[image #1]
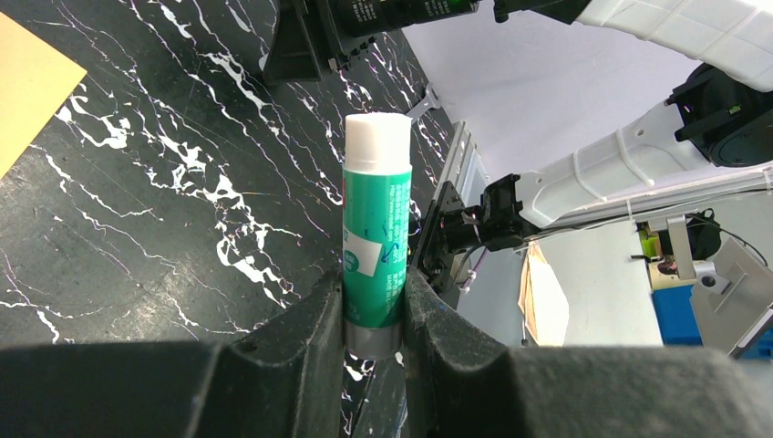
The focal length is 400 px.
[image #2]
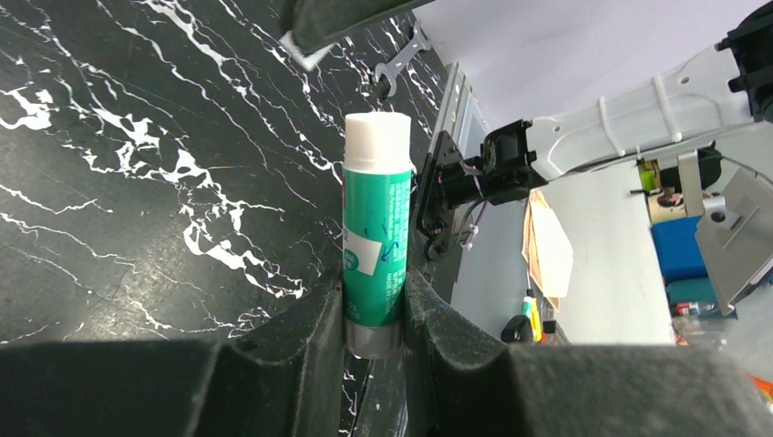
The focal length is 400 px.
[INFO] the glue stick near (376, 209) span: 7.4 cm.
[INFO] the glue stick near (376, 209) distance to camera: 10.7 cm.
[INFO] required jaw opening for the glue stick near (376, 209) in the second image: 1.9 cm.
